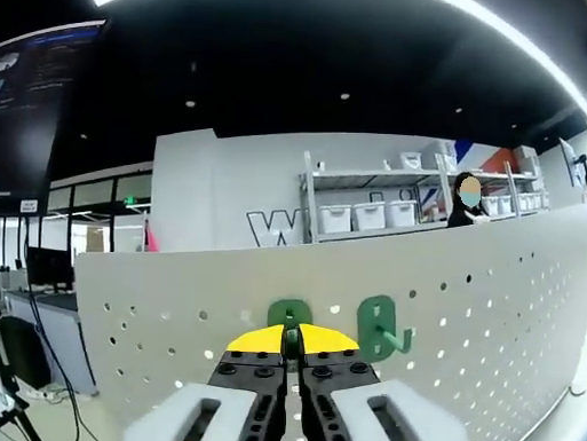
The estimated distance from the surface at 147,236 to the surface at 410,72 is 3.24 m.
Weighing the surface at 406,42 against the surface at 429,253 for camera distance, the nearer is the surface at 429,253.
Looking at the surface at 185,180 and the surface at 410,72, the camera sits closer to the surface at 410,72.
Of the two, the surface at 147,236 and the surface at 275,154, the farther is the surface at 275,154.
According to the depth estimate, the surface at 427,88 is 2.19 m from the camera.
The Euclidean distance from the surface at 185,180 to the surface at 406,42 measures 2.75 m.
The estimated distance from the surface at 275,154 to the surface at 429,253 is 2.78 m.
